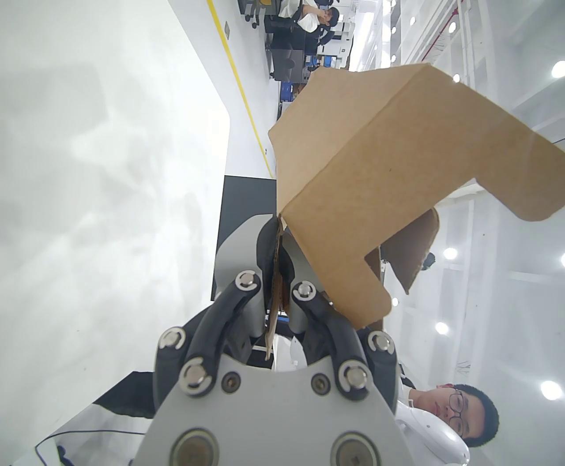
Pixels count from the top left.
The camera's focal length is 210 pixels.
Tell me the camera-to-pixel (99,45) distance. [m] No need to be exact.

0.2

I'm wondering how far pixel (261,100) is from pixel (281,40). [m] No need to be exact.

1.0

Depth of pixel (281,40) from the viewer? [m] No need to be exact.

3.4

